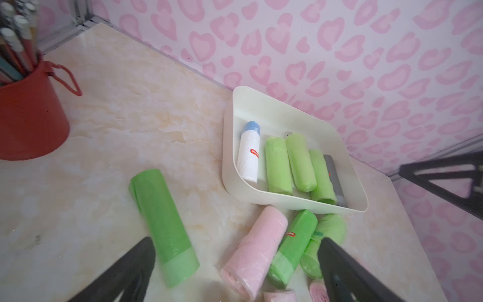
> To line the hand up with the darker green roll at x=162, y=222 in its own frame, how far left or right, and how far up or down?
Left: 9.8 centimeters, down: 9.4 centimeters
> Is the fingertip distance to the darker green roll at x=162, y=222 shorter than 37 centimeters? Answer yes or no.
Yes
